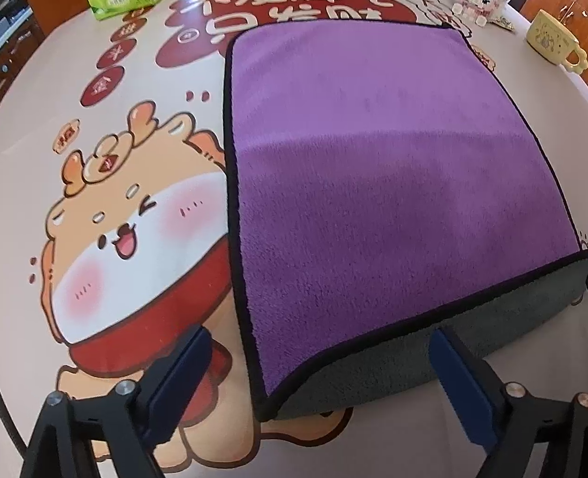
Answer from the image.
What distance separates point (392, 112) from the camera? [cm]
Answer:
roughly 19.5 centimetres
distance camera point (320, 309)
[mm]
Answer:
roughly 147 millimetres
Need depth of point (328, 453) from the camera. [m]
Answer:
roughly 0.125 metres
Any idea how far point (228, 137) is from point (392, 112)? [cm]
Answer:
roughly 12.3 centimetres
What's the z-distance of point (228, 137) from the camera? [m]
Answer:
roughly 0.187 metres
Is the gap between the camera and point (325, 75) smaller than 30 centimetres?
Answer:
yes
